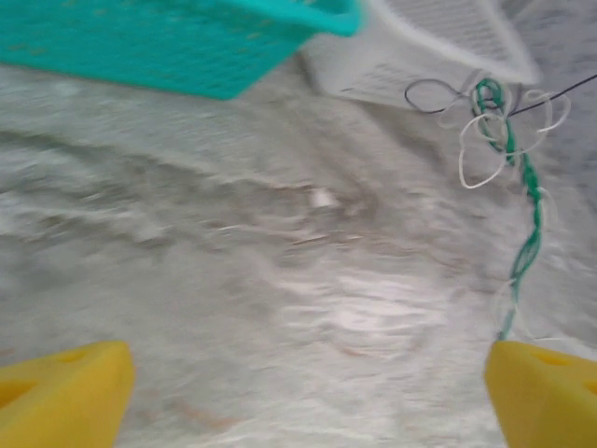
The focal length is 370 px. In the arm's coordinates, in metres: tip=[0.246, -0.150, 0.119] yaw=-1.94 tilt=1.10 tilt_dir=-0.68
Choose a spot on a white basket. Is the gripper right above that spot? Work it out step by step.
White basket: at (411, 41)
Where the gripper would land: (188, 404)
Error right in the image ≈ 0.084 m
Error up in the image ≈ 0.218 m
Image right, in the arm's axes = (cos(yaw), sin(yaw)) = (cos(-1.94), sin(-1.94)) = (-0.361, -0.933)
Image up, in the arm's axes = (-sin(yaw), cos(yaw)) = (0.933, -0.361)
Move = error right * image right + error up * image up = 0.084 * (-0.361, -0.933) + 0.218 * (0.933, -0.361) = (0.173, -0.157) m
Goal = tip + move = (0.246, -0.150) + (0.173, -0.157) = (0.419, -0.307) m
Distance to move = sqrt(0.173^2 + (-0.157)^2) = 0.234 m
Lined up (within 0.02 m)? 0.234 >= 0.02, so no
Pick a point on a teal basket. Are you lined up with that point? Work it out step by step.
Teal basket: at (198, 47)
Where the gripper would land: (188, 404)
Error right in the image ≈ -0.042 m (measured in the arm's xy plane; from this camera angle, the point appears right of the landing spot)
Error up in the image ≈ 0.167 m
Image right, in the arm's axes = (cos(yaw), sin(yaw)) = (cos(-1.94), sin(-1.94)) = (-0.361, -0.933)
Image up, in the arm's axes = (-sin(yaw), cos(yaw)) = (0.933, -0.361)
Move = error right * image right + error up * image up = -0.042 * (-0.361, -0.933) + 0.167 * (0.933, -0.361) = (0.171, -0.021) m
Goal = tip + move = (0.246, -0.150) + (0.171, -0.021) = (0.417, -0.171) m
Distance to move = sqrt(0.171^2 + (-0.021)^2) = 0.172 m
Lined up (within 0.02 m)? 0.172 >= 0.02, so no
